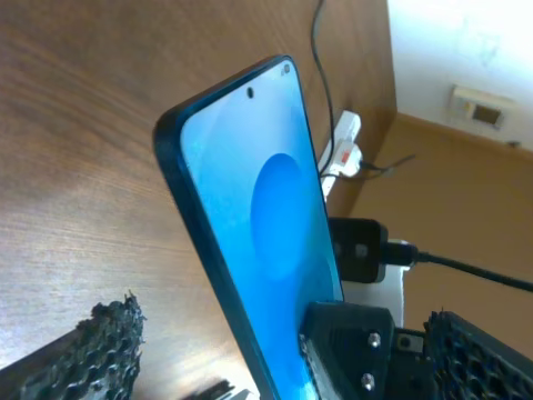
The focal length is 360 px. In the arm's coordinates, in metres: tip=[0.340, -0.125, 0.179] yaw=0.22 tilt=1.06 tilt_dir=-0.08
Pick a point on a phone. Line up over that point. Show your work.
Phone: at (235, 156)
Going straight down, the gripper lands at: (234, 298)
Offset right in the image ≈ 0.022 m
Offset up in the image ≈ 0.032 m
Image right, in the arm's axes = (cos(yaw), sin(yaw)) = (cos(0.22), sin(0.22)) = (0.976, 0.218)
Image up, in the arm's axes = (-sin(yaw), cos(yaw)) = (-0.218, 0.976)
Move = offset right · image right + offset up · image up = 0.022 · (0.976, 0.218) + 0.032 · (-0.218, 0.976) = (0.014, 0.036) m
Goal = tip + move = (0.340, -0.125) + (0.014, 0.036) = (0.354, -0.089) m
Length of the move = √(0.014² + 0.036²) = 0.039 m
Lined up already (within 0.02 m)? 0.039 ≥ 0.02, so no
